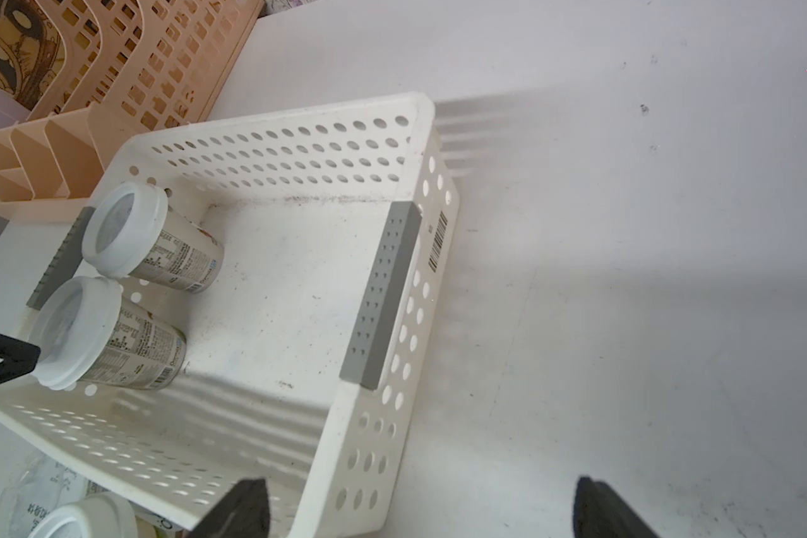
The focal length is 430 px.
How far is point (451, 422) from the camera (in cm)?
23.1
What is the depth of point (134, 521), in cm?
20.7
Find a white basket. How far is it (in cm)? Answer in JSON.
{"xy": [292, 183], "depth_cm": 34.7}
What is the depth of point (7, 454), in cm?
38.2
